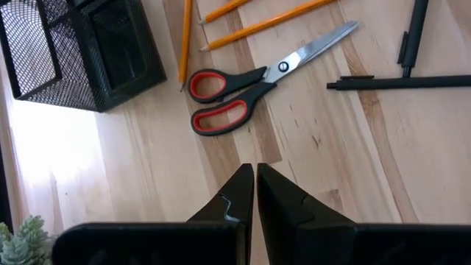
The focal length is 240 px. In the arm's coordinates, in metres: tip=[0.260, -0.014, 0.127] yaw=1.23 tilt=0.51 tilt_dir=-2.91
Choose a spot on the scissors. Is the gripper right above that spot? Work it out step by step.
Scissors: pixel (263, 76)
Spot straight below the gripper: (287, 163)
Offset right in the picture ≈ -0.021 m
Offset up in the picture ≈ 0.089 m
Picture right, in the arm's axes = (cos(yaw), sin(yaw)) = (cos(1.23), sin(1.23)) = (0.334, 0.942)
Picture up, in the arm's axes = (-sin(yaw), cos(yaw)) = (-0.942, 0.334)
Move = offset right × picture right + offset up × picture up = -0.021 × (0.334, 0.942) + 0.089 × (-0.942, 0.334) = (-0.091, 0.010) m
New position = tip + move = (0.260, -0.014) + (-0.091, 0.010) = (0.169, -0.004) m
Distance to move = √((-0.091)² + 0.010²) = 0.092 m
Lined up (within 0.02 m)? 0.092 ≥ 0.02, so no
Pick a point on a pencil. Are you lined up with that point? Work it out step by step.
Pencil: pixel (293, 12)
Spot straight below the gripper: (287, 163)
Offset right in the picture ≈ 0.010 m
Offset up in the picture ≈ 0.153 m
Picture right, in the arm's axes = (cos(yaw), sin(yaw)) = (cos(1.23), sin(1.23)) = (0.334, 0.942)
Picture up, in the arm's axes = (-sin(yaw), cos(yaw)) = (-0.942, 0.334)
Move = offset right × picture right + offset up × picture up = 0.010 × (0.334, 0.942) + 0.153 × (-0.942, 0.334) = (-0.141, 0.061) m
New position = tip + move = (0.260, -0.014) + (-0.141, 0.061) = (0.119, 0.047) m
Distance to move = √((-0.141)² + 0.061²) = 0.154 m
Lined up (within 0.02 m)? 0.154 ≥ 0.02, so no
